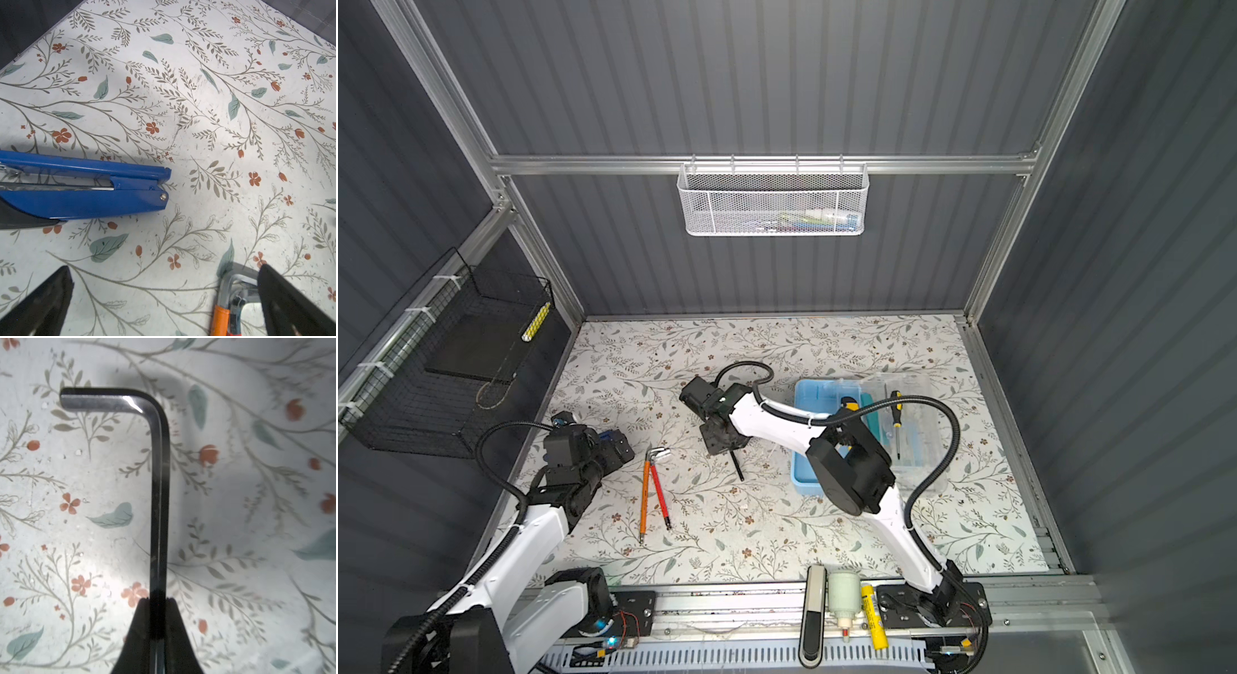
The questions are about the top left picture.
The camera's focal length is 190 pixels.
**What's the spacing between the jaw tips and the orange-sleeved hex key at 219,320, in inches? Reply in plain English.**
The distance separating the orange-sleeved hex key at 219,320 from the fingertips is 4 inches.

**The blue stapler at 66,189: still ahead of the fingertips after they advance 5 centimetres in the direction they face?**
Yes.

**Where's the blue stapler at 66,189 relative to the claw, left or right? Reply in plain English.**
To reach the blue stapler at 66,189, the hand has to go left.

